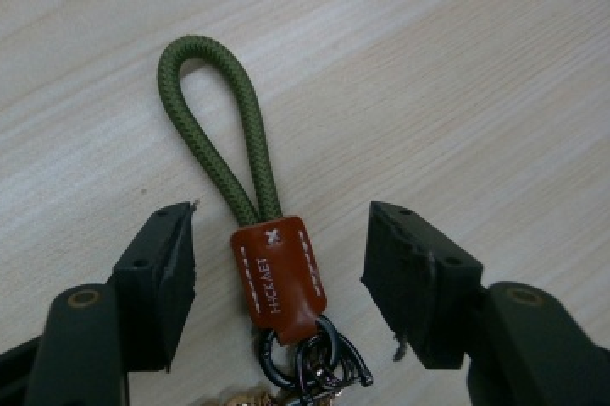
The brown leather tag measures 2.4 cm across.
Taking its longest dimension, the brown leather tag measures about 3.8 cm.
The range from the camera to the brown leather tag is 11.5 cm.
